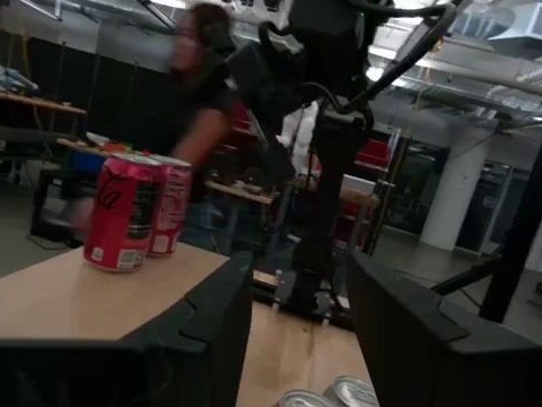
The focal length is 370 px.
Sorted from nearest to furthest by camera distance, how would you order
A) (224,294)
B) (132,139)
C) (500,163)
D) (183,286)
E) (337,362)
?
(224,294) → (183,286) → (337,362) → (132,139) → (500,163)

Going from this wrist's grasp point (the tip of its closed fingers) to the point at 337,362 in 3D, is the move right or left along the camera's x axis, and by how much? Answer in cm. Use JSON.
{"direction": "right", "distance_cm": 10.3}

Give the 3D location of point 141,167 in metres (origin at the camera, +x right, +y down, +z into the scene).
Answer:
(-0.135, -0.037, 0.380)

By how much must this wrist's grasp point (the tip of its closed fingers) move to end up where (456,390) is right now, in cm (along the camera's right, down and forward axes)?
(1.9, 0.9, -5.3)

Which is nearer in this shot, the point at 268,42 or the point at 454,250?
the point at 268,42

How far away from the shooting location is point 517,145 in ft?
14.85

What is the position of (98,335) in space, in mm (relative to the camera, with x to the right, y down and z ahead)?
(-138, 105, 288)

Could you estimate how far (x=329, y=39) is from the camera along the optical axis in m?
0.31

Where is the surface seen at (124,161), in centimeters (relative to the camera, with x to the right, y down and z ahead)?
(-15.1, -4.3, 37.5)

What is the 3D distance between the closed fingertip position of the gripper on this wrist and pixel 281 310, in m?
0.69

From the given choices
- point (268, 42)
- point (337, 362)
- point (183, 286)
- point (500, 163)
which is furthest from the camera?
point (500, 163)

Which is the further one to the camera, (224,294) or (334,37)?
(334,37)

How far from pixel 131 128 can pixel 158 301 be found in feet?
11.74

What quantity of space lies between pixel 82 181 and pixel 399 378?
301.8 cm

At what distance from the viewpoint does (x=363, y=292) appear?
0.09 metres

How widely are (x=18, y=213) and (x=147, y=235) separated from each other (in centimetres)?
342.5

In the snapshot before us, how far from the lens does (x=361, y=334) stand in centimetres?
9.2

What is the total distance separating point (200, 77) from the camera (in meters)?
0.40

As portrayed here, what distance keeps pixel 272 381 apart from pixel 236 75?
1.378 ft

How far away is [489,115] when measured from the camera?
448.6cm

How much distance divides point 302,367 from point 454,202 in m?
4.71

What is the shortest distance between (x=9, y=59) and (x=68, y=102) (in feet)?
3.33

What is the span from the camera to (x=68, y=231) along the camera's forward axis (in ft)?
9.03

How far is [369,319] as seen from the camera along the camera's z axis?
88 mm

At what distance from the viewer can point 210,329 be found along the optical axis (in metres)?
0.06

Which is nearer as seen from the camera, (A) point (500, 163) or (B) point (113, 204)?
(B) point (113, 204)

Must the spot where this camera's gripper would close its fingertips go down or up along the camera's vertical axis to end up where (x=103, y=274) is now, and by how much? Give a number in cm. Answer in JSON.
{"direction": "down", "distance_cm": 5.6}
